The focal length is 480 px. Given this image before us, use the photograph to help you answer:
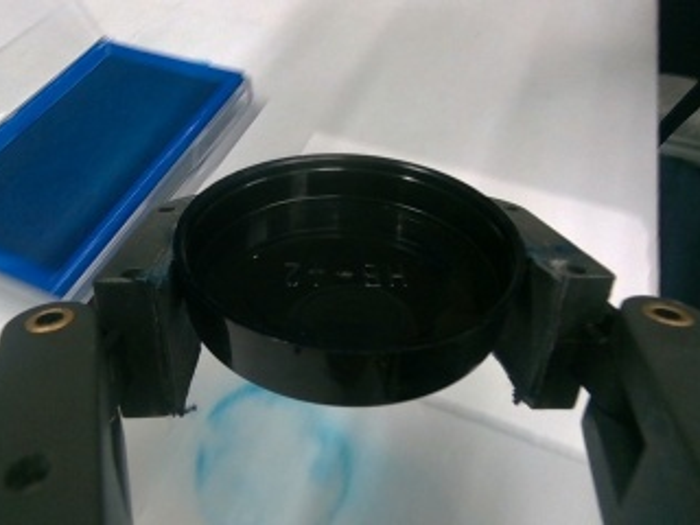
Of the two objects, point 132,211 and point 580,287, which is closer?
point 580,287

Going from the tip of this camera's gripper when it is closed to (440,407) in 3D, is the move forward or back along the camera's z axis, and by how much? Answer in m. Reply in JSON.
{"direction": "forward", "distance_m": 0.044}

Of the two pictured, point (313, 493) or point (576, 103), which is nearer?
point (313, 493)

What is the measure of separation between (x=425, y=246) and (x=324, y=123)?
15.6 centimetres

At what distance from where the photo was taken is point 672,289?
9.83 inches

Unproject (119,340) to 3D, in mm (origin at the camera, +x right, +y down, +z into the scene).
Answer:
(-34, 11, 67)

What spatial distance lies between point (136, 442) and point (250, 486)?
3.8cm

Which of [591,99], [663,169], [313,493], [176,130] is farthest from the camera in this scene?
[663,169]

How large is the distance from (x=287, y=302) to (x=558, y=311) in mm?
43

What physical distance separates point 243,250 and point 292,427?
79 millimetres

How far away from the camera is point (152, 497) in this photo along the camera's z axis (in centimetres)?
13.2

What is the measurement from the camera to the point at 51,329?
0.06 m

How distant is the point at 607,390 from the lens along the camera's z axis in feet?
0.22

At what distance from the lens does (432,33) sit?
0.28 metres

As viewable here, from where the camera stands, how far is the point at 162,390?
0.07 meters

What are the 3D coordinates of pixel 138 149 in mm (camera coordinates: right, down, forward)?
(-89, -47, 193)

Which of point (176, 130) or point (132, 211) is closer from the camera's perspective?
point (132, 211)

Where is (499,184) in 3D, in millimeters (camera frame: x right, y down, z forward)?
(63, -33, 208)

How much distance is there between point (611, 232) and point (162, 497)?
0.19m

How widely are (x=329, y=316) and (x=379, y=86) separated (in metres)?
0.19

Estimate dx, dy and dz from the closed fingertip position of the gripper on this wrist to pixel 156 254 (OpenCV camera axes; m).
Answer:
(-0.026, 0.003, -0.035)

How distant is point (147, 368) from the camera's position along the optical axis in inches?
2.72

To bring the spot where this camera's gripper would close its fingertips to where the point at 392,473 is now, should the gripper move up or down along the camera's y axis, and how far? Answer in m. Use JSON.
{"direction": "down", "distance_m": 0.066}

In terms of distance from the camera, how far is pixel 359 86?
244mm

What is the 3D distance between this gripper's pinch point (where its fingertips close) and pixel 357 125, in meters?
0.13

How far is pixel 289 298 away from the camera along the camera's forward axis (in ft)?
0.28

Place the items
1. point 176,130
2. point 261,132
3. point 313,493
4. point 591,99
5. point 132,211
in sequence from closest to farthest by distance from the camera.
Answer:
point 313,493 → point 132,211 → point 176,130 → point 261,132 → point 591,99
